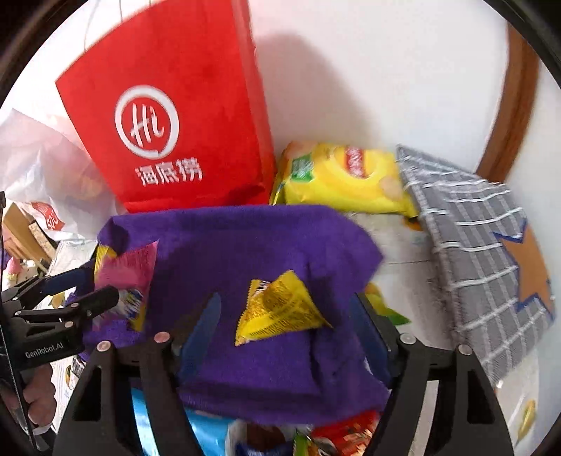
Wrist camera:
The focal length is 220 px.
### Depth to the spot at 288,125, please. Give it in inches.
11.7 in

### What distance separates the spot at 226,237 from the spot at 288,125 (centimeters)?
19.1 cm

